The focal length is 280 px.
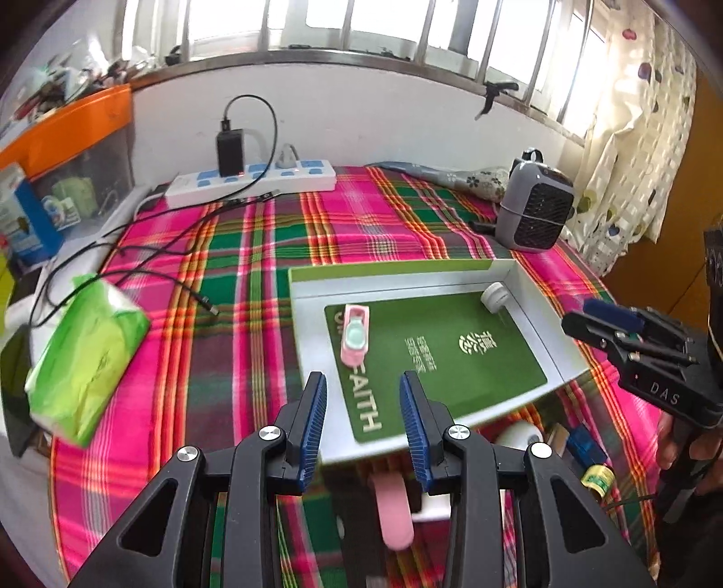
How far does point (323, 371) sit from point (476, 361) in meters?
0.127

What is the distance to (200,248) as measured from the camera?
0.875ft

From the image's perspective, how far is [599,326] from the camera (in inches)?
5.19

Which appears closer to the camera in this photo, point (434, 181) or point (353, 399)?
point (353, 399)

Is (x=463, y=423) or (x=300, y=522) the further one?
(x=463, y=423)

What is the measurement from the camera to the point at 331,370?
19.7 centimetres

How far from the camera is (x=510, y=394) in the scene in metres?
0.201

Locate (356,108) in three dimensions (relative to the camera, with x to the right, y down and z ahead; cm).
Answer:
(-0.7, -35.3, 40.2)

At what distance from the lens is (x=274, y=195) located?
0.352 metres

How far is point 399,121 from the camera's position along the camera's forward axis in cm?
43.3

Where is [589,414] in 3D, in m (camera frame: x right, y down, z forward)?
(0.228, 0.107, 0.192)

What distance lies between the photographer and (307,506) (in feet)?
0.440

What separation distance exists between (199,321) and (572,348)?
337mm

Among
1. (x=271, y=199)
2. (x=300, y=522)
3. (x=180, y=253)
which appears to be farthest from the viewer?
(x=271, y=199)

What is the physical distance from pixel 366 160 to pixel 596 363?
0.505 meters

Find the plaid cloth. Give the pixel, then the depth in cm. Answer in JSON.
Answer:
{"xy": [253, 253], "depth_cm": 27.0}

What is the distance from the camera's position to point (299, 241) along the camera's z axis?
0.285 meters

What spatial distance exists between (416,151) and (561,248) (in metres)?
0.336
